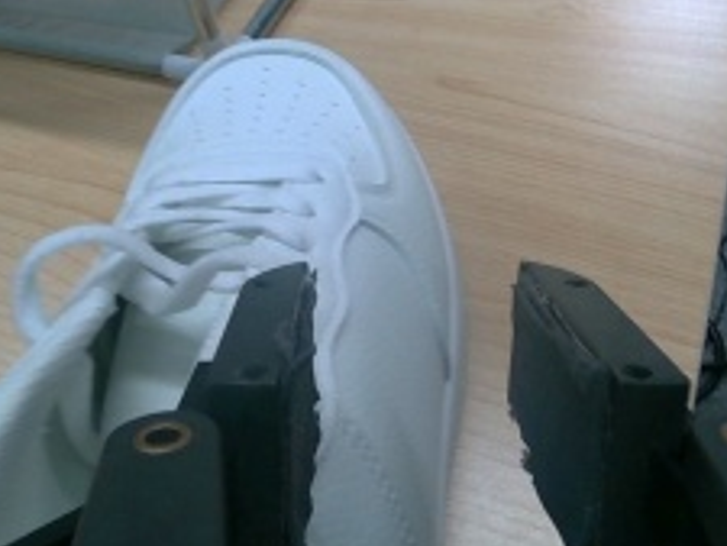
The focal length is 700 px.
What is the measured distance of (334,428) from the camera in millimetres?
124

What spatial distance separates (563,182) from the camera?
262 millimetres

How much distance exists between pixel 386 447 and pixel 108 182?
0.201 m

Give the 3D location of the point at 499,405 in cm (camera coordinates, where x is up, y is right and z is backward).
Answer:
(-4.1, 4.2, -21.6)

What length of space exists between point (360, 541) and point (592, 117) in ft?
0.698

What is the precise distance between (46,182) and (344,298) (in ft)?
0.650

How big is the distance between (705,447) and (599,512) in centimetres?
1.5

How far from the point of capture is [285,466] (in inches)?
2.99

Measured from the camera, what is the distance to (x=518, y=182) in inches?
10.42

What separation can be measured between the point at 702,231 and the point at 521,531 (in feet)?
0.402

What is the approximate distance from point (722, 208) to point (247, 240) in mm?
172

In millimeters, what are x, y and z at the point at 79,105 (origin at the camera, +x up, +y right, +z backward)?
(77, -131, -322)

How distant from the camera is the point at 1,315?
10.17 inches

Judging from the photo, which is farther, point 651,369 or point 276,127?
point 276,127

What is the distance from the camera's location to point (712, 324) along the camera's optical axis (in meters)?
0.899

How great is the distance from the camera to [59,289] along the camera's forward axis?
0.856 feet

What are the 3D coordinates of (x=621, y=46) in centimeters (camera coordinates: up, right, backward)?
(9.6, 10.9, -29.9)

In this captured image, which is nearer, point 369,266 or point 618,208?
point 369,266

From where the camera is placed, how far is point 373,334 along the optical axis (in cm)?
15.5

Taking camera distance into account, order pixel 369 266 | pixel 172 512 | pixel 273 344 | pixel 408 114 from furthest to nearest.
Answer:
pixel 408 114 > pixel 369 266 > pixel 273 344 > pixel 172 512

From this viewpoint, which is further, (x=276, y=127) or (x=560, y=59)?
(x=560, y=59)

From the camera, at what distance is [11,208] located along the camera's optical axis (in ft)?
0.948

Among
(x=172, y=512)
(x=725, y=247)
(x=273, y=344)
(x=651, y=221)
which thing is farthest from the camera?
(x=725, y=247)
